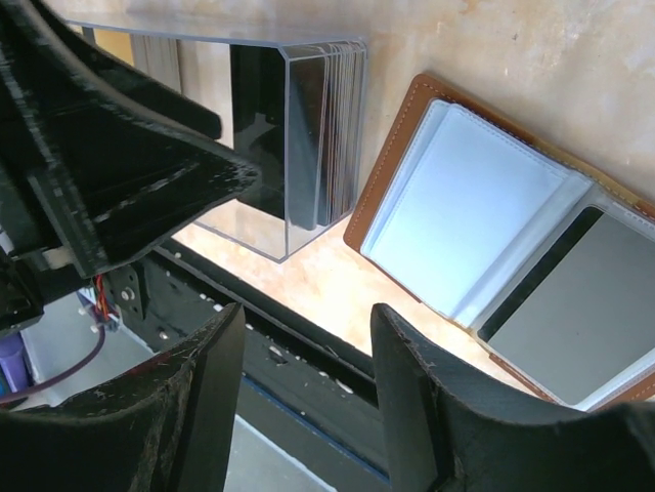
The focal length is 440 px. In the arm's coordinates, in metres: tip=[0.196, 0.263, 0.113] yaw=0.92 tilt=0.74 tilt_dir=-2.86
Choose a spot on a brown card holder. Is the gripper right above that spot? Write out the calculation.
Brown card holder: pixel (429, 89)
Spot straight below the gripper: (421, 224)
Error right in the image ≈ -0.004 m
Error up in the image ≈ 0.062 m
Image right, in the arm's axes = (cos(yaw), sin(yaw)) = (cos(0.92), sin(0.92)) = (0.606, 0.796)
Image up, in the arm's axes = (-sin(yaw), cos(yaw)) = (-0.796, 0.606)
Move = error right · image right + error up · image up = -0.004 · (0.606, 0.796) + 0.062 · (-0.796, 0.606) = (-0.052, 0.034) m
New position = tip + move = (0.196, 0.263) + (-0.052, 0.034) = (0.144, 0.297) m
Length of the move = √((-0.052)² + 0.034²) = 0.062 m
Lined up (within 0.02 m)? 0.062 ≥ 0.02, so no
